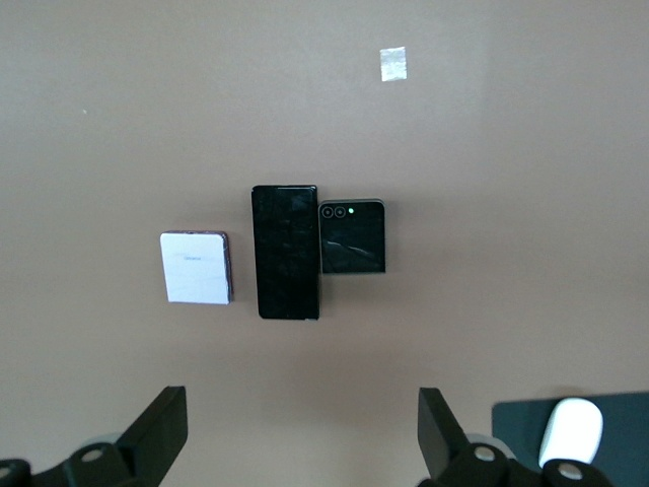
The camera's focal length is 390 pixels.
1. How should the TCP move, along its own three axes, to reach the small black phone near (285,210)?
3.6 cm to the left, then 7.9 cm up, then 27.3 cm forward
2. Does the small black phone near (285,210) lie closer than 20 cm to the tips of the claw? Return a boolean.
false
